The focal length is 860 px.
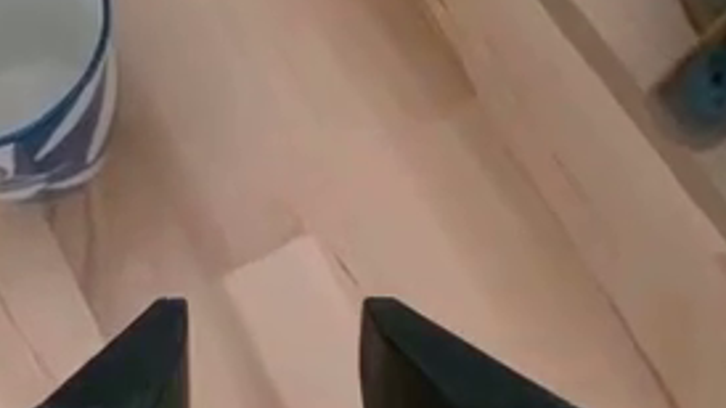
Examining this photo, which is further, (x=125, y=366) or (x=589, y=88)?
(x=589, y=88)

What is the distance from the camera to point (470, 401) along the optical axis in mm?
80

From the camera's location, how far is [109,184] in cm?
34.5

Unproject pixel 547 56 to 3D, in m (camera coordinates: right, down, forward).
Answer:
(0.077, -0.064, 0.391)

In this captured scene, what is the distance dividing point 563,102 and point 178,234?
0.173 meters

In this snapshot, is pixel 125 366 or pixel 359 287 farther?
pixel 359 287

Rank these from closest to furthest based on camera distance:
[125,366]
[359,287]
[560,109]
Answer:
[125,366], [359,287], [560,109]

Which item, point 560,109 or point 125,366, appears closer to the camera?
point 125,366

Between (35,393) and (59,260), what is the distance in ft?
0.174

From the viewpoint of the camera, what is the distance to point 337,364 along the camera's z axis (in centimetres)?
34.2

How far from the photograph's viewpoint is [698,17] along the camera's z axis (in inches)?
8.77

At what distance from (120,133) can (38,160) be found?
94 mm

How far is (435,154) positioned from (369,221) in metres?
0.041

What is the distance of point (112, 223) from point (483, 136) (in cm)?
16.0

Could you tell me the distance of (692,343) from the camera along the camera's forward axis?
368mm

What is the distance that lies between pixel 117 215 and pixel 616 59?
0.667 ft

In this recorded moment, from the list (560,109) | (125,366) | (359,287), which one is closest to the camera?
(125,366)

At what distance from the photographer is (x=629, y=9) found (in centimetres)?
22.9

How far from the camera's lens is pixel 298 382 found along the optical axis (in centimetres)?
33.7

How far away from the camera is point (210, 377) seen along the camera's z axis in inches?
13.08

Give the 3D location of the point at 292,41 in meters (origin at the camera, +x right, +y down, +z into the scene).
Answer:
(-0.032, -0.071, 0.375)

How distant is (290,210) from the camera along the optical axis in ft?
1.165

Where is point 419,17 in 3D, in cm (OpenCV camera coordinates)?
(2.3, -8.2, 38.7)
